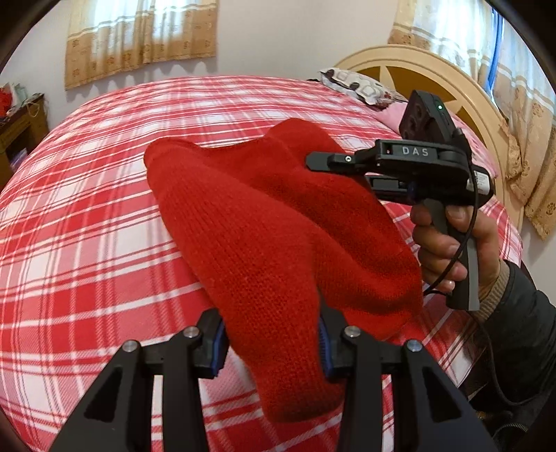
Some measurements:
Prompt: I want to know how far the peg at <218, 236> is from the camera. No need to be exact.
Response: There isn't a peg in this view.

Prompt: In this image, is the point at <127, 172> over 20cm away from the camera?
Response: yes

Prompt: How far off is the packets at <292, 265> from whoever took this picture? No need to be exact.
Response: I can't find the packets in this picture.

